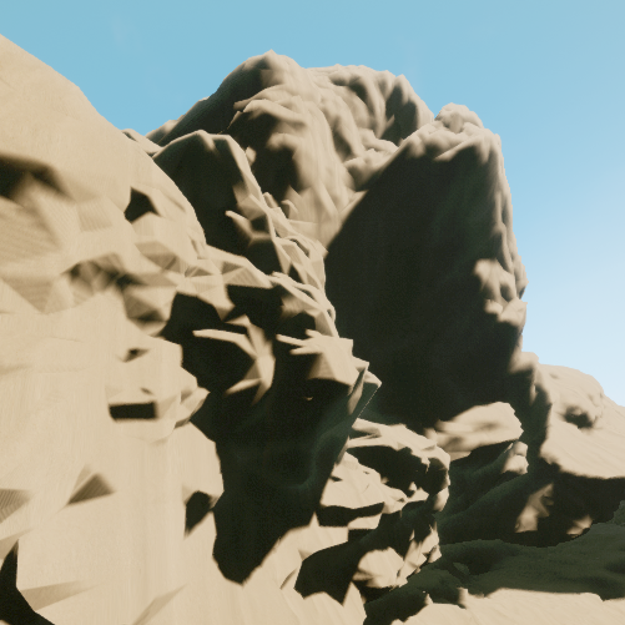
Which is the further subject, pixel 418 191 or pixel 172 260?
pixel 418 191

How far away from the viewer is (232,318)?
1141cm

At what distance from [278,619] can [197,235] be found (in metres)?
9.89

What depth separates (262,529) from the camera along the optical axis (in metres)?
12.0

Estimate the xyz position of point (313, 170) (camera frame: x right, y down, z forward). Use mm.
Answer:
(67, -7978, 21780)

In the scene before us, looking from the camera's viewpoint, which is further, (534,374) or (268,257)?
(534,374)

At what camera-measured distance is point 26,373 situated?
19.2 ft

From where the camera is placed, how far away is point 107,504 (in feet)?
22.4

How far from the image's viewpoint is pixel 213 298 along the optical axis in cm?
1111

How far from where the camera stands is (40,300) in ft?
22.4

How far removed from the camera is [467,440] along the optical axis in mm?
25185

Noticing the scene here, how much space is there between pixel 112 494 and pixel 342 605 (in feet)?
35.5

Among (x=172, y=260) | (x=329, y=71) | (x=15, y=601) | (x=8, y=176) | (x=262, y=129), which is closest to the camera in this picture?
(x=15, y=601)

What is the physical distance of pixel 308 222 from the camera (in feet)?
69.9

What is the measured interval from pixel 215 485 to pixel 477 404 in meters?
22.6

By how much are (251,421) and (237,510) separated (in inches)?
92.1

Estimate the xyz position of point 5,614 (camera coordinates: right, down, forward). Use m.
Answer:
(-3.66, 3.58, 4.89)

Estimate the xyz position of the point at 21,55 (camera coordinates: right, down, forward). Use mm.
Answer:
(-5693, -5047, 7348)

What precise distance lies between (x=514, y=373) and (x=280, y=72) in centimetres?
2672

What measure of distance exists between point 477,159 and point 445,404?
55.1 ft

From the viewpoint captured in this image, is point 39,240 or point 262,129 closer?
point 39,240

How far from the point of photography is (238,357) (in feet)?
36.5

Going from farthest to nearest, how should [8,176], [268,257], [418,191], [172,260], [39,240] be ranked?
[418,191] → [268,257] → [172,260] → [39,240] → [8,176]
